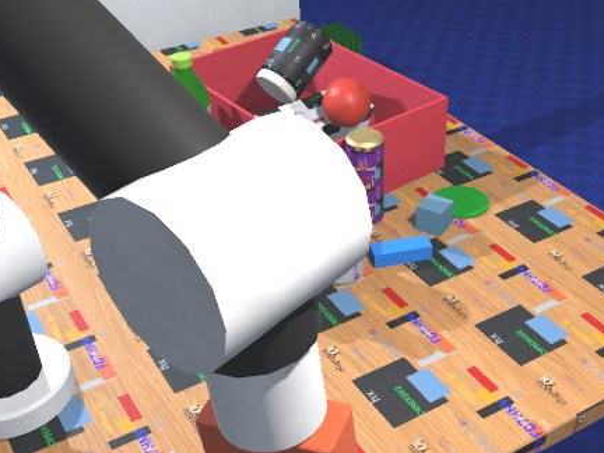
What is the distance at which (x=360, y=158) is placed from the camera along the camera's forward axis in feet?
3.868

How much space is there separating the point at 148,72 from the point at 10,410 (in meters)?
0.553

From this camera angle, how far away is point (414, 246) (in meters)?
1.161

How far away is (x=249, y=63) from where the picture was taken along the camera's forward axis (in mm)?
1530

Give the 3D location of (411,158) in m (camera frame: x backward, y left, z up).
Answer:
(-1.315, -0.166, 0.103)

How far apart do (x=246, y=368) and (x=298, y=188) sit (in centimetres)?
11.3

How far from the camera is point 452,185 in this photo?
4.349ft

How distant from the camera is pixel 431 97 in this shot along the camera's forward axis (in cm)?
132.8

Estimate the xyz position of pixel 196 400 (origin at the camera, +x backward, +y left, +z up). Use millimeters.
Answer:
(-973, 119, -196)

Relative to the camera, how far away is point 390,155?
1.284 metres

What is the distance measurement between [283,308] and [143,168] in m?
0.107

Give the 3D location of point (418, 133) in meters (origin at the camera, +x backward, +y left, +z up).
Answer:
(-1.299, -0.175, 0.139)

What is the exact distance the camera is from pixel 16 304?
91.5 cm

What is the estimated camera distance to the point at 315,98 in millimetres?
1387

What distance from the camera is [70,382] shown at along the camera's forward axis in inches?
38.65
